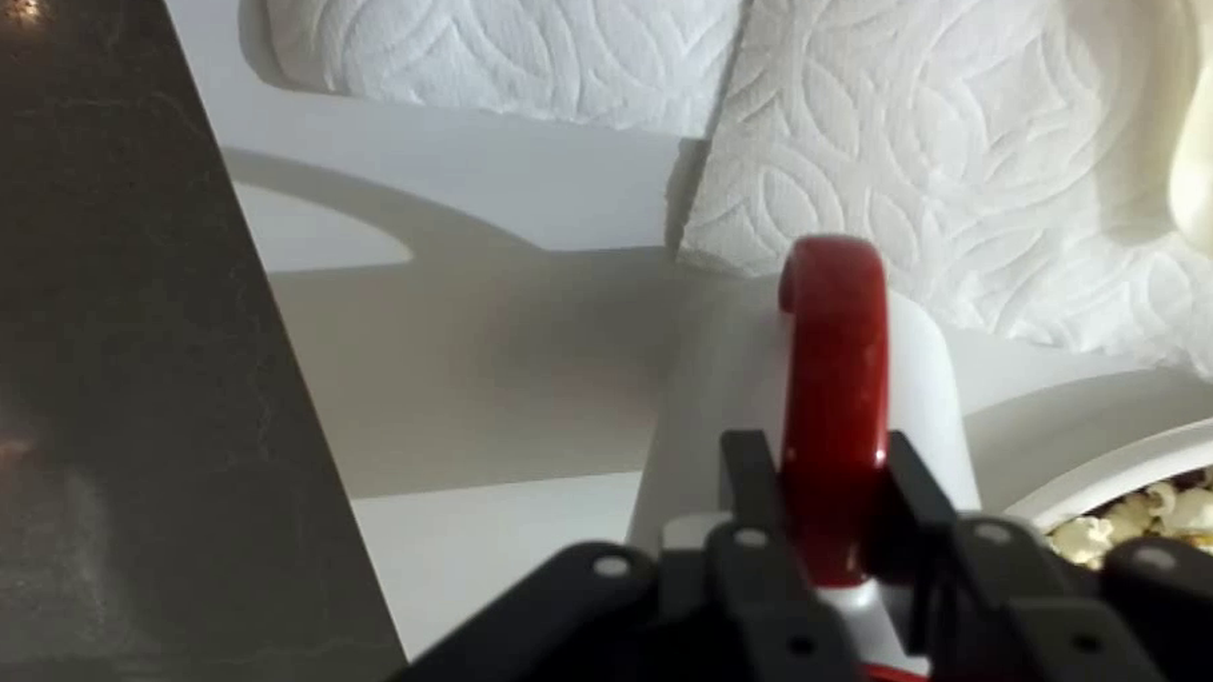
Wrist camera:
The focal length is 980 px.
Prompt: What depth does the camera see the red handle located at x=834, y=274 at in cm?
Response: approx. 16.7 cm

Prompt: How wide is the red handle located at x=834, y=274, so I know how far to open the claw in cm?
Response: approx. 1.6 cm

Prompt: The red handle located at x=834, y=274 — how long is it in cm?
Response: approx. 6.1 cm

